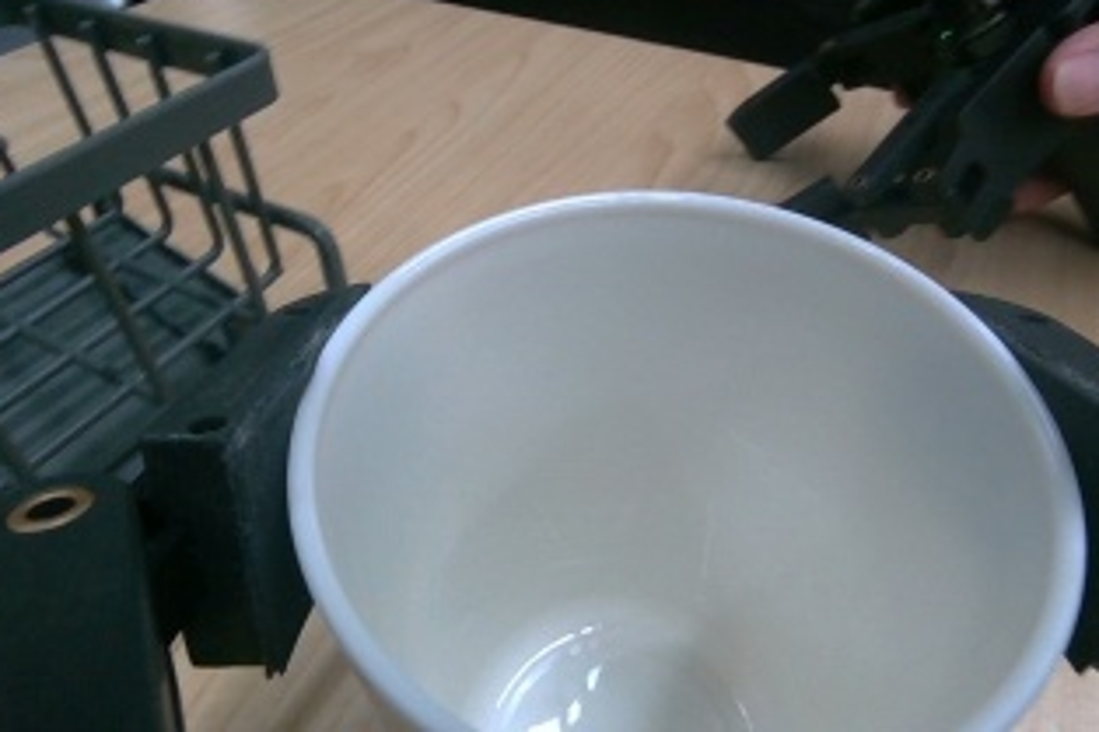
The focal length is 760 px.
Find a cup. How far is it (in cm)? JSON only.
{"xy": [680, 401], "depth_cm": 11.6}
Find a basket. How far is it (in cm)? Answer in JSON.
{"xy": [33, 208], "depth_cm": 11.6}
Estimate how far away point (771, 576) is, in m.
0.116
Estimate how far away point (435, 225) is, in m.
0.281
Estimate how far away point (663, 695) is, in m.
0.127
